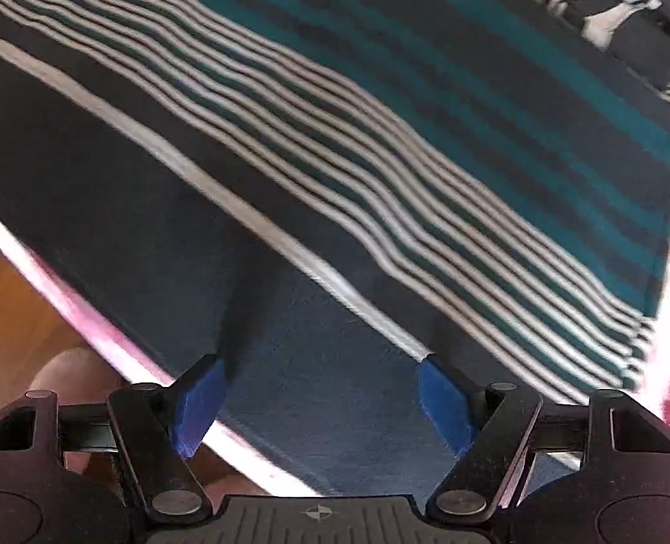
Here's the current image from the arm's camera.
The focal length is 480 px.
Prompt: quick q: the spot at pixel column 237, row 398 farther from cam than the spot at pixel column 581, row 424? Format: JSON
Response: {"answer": true}

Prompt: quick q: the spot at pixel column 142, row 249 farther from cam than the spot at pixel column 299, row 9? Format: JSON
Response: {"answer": false}

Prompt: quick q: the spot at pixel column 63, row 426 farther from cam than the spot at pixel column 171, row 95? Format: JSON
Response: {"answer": false}

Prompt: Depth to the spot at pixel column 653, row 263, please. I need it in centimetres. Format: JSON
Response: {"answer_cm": 19.8}

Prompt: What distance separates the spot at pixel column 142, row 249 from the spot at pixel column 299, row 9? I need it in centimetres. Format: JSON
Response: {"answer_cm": 14.2}

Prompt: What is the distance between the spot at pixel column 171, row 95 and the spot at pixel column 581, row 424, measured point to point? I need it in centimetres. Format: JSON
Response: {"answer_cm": 18.8}

